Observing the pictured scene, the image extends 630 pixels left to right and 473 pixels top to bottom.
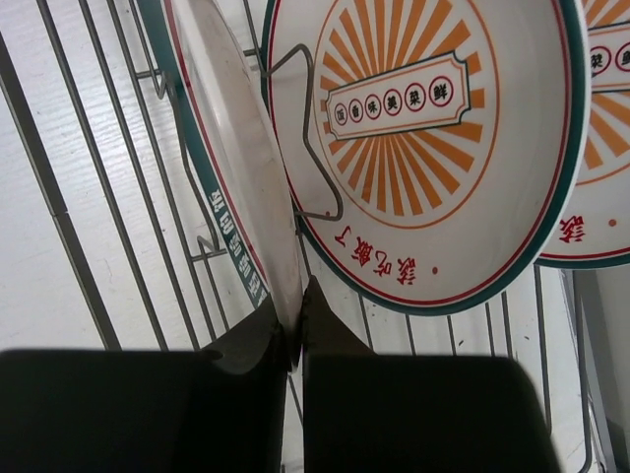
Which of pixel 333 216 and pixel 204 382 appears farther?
pixel 333 216

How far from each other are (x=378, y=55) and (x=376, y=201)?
68 mm

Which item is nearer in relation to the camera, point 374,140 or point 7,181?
point 374,140

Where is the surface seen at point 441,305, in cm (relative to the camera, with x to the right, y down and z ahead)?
(5.4, 2.7, 16.4)

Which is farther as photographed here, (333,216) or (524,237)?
(333,216)

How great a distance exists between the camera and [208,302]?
0.881 ft

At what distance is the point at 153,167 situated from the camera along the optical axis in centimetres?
24.5

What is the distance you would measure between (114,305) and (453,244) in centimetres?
22.1

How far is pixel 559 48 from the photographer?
0.102 m

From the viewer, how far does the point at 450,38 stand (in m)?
0.137

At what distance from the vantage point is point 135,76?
0.751 ft

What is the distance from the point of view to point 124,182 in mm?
244

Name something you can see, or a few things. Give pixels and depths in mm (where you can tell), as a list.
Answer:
- end plate [231,148]: 82 mm
- wire prong [322,169]
- sunburst plate [423,138]: 161 mm

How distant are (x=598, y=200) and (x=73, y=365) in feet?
0.700

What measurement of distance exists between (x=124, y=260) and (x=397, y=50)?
0.208 metres

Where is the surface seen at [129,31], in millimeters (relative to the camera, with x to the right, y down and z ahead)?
(-110, -126, 227)

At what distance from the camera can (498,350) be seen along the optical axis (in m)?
0.322

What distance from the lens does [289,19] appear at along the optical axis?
19.7 cm
